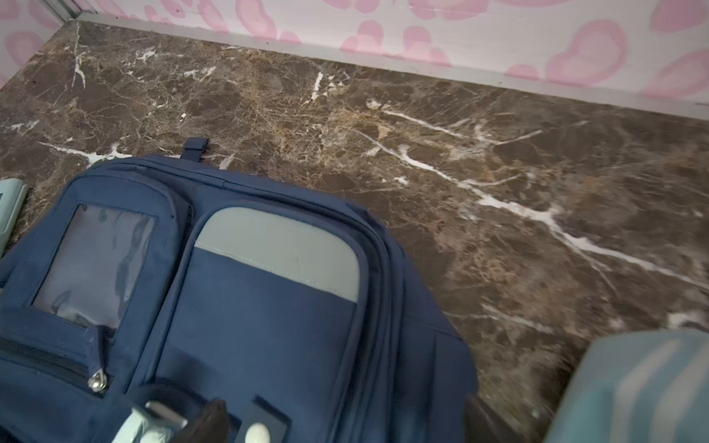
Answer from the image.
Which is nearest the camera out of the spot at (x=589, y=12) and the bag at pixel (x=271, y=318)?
bag at pixel (x=271, y=318)

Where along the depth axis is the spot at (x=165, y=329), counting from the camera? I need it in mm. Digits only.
166

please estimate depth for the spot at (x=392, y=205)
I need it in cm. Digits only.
24.8

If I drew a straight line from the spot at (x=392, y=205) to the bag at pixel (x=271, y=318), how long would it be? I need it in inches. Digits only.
5.5

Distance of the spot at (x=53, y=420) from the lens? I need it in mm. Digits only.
156

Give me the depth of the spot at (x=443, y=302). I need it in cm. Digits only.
21.1

